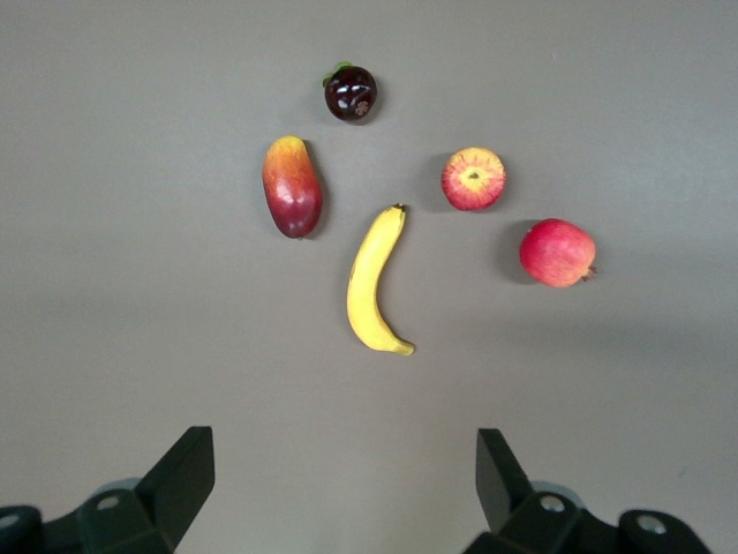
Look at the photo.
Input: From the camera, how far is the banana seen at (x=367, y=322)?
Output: 564 mm
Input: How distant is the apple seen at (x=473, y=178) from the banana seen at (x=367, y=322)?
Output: 215 mm
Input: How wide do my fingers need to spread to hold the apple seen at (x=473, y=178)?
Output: 68 mm
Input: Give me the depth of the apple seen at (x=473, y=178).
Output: 488 mm
